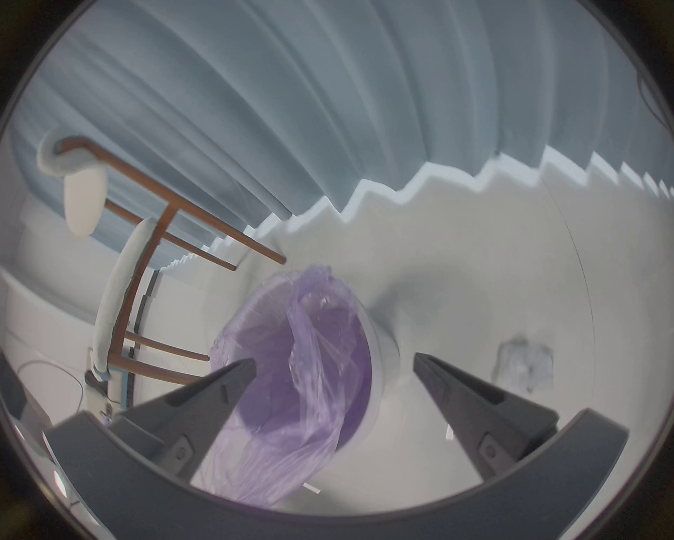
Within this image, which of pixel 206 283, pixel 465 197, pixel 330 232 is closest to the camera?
pixel 465 197

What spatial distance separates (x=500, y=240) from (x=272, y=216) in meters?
0.806

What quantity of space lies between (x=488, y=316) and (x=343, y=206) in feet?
1.576

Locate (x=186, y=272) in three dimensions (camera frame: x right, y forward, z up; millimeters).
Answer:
(-1240, 1243, -20)

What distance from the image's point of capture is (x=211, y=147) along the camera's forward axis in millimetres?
377

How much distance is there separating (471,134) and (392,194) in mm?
277

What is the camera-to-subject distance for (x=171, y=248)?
124.5 centimetres

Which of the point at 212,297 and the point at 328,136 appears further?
the point at 212,297

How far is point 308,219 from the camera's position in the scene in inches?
26.25

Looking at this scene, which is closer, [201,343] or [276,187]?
[276,187]

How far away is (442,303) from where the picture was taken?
34.2cm

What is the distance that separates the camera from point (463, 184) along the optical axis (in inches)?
16.21

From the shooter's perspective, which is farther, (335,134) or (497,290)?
(335,134)

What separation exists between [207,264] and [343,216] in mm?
987

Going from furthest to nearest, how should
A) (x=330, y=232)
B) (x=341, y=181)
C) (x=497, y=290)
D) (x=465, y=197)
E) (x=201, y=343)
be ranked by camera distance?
(x=201, y=343), (x=330, y=232), (x=341, y=181), (x=465, y=197), (x=497, y=290)

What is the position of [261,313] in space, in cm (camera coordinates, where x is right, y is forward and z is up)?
(-11.5, 26.3, -6.5)

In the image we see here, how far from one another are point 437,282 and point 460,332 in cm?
11.4

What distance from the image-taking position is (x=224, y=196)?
60.8 cm

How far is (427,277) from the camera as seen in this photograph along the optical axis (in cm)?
38.0

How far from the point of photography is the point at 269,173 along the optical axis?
1.616 feet

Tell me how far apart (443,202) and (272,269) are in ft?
1.970

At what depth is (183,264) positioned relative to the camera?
1.417m

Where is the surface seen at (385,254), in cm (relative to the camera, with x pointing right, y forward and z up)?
(12.5, 45.6, 4.1)
